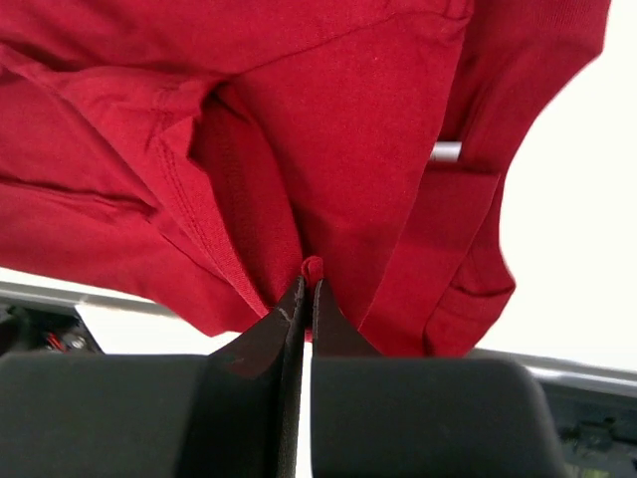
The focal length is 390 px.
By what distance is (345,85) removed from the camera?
0.597ft

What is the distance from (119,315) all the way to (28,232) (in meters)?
0.107

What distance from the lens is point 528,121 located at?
17.8 cm

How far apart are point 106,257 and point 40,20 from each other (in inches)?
6.88

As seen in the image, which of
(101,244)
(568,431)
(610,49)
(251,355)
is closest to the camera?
(251,355)

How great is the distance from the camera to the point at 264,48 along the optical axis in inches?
7.40

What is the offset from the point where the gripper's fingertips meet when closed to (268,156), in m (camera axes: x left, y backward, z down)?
(0.024, -0.050, -0.059)

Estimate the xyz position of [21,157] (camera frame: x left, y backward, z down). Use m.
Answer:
(0.235, -0.297, -0.060)

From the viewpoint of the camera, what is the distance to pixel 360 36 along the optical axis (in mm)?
172

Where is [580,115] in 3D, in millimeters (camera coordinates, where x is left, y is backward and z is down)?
(-114, -174, -55)

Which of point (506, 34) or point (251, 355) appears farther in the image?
point (506, 34)

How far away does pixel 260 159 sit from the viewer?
19.8cm

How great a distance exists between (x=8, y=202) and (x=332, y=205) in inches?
11.74

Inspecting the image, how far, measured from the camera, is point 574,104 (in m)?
0.173

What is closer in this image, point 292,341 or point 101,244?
point 292,341

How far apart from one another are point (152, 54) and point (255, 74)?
0.207 ft

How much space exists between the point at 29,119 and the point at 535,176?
330 millimetres

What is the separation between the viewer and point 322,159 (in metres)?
0.198

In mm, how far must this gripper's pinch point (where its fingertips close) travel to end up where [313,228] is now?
59

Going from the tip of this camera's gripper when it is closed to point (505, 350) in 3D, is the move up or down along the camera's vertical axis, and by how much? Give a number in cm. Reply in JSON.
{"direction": "down", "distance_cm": 5.6}

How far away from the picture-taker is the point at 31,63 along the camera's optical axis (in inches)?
9.13

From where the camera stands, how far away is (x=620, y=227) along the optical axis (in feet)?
0.632

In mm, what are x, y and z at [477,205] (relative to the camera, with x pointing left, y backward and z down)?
(-77, -202, -16)

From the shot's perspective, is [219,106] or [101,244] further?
[101,244]

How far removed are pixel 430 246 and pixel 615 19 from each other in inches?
5.04

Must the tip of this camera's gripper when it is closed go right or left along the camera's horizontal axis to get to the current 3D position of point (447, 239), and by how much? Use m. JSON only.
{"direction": "right", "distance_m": 0.073}

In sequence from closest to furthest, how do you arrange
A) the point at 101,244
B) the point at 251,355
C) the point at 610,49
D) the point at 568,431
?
the point at 251,355 < the point at 610,49 < the point at 568,431 < the point at 101,244
